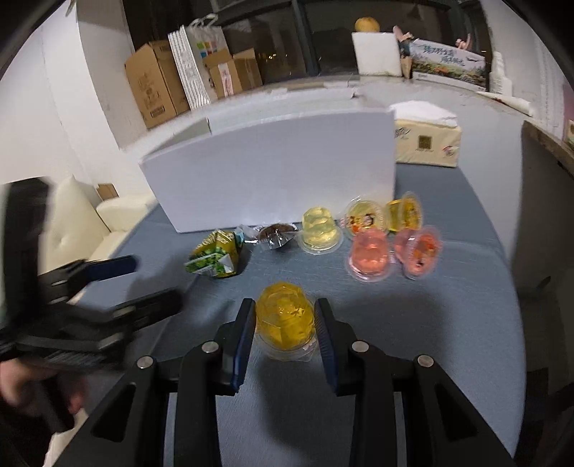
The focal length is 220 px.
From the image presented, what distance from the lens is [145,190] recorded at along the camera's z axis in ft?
2.68

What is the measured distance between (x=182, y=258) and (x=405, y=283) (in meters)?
0.24

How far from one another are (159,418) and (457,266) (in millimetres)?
238

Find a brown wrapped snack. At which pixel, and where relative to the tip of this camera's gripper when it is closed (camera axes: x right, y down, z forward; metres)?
(274, 234), offset (-0.008, -0.049, 0.063)

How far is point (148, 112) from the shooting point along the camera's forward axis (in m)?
0.71

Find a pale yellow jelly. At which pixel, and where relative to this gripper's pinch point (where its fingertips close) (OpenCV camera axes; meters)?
(319, 232), offset (0.033, -0.052, 0.077)

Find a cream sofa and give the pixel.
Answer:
(75, 230)

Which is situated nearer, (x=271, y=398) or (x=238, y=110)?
(x=271, y=398)

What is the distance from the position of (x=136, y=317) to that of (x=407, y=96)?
54.9 centimetres

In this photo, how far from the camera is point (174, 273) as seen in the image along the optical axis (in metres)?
0.24

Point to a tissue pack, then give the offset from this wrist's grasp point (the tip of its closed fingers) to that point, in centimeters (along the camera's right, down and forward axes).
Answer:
(427, 144), offset (22.5, -19.9, 13.4)

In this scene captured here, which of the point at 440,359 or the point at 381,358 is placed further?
the point at 440,359

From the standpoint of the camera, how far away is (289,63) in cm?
75.4

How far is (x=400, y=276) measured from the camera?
0.562 ft

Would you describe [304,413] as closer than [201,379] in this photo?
No

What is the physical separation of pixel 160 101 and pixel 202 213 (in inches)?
31.93

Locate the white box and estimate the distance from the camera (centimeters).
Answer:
(273, 169), 20.3 centimeters

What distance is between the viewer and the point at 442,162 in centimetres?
27.4

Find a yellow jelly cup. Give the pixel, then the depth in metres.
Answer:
(285,323), 0.108 metres

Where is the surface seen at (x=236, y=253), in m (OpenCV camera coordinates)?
(-0.045, 0.005, 0.214)

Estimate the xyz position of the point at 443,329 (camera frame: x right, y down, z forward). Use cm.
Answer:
(12.2, 6.2, 12.8)

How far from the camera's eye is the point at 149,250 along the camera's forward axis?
0.926 ft

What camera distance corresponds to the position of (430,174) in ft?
0.89
